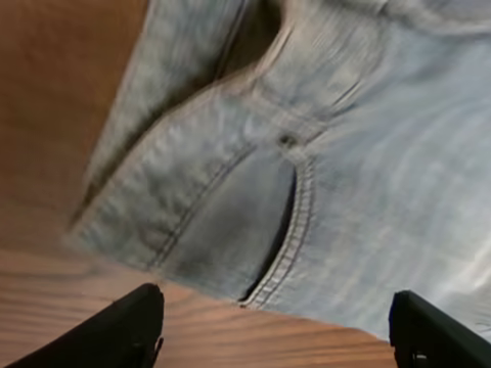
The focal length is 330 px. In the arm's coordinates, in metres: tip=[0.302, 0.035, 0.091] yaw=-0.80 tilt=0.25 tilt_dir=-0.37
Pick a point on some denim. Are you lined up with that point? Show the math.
Denim: at (350, 157)
Where the gripper would land: (236, 181)
Offset right in the image ≈ 0.069 m
Offset up in the image ≈ 0.011 m
Image right, in the arm's axes = (cos(yaw), sin(yaw)) = (cos(-0.80), sin(-0.80)) = (0.697, -0.717)
Image up, in the arm's axes = (-sin(yaw), cos(yaw)) = (0.717, 0.697)
Move = offset right × image right + offset up × image up = 0.069 × (0.697, -0.717) + 0.011 × (0.717, 0.697) = (0.056, -0.042) m
Target = tip + move = (0.302, 0.035) + (0.056, -0.042) = (0.358, -0.007) m
Length of the move = √(0.056² + (-0.042)²) = 0.070 m
Lined up (within 0.02 m)? 0.070 ≥ 0.02, so no
